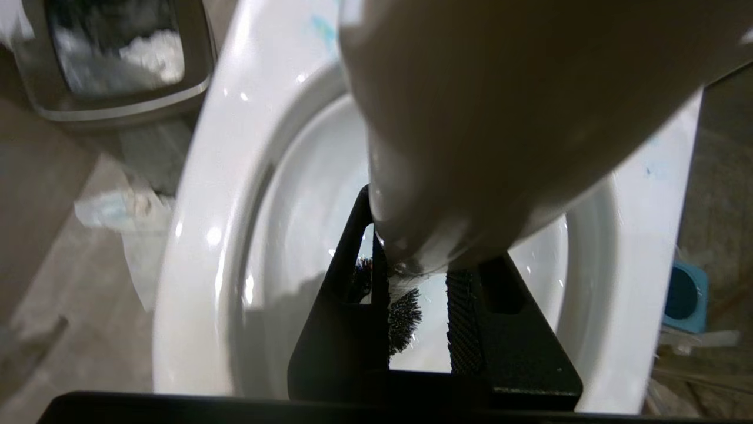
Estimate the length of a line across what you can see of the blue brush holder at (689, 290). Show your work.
Real span: about 10.3 cm
Opposite edges: (682, 332), (694, 266)
Span in pixels = sqrt((694 - 682)^2 + (332 - 266)^2) = 67 px
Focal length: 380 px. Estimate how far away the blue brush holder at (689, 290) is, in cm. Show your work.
Distance from the camera = focal length * real span / span in pixels = 380 * 10.3 / 67 = 58.4 cm
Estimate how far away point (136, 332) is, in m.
0.602
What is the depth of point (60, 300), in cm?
59.9
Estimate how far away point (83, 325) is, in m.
0.595
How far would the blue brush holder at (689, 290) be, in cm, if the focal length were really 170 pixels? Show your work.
Distance from the camera = focal length * real span / span in pixels = 170 * 10.3 / 67 = 26.1 cm
